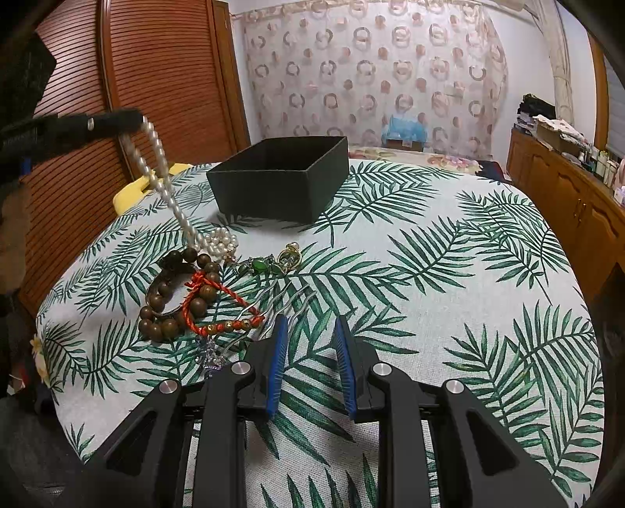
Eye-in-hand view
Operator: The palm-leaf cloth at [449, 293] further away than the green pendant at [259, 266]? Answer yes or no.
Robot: no
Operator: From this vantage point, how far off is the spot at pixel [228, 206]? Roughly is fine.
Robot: ~263 mm
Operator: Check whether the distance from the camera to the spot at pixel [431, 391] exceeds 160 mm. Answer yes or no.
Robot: no
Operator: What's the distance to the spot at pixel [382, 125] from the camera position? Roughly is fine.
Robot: ~1766 mm
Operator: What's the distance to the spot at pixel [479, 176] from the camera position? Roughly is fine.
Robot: ~943 mm
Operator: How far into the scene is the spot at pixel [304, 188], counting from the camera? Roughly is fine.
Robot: ~205 mm
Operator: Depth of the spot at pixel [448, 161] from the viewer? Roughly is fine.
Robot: ~1083 mm
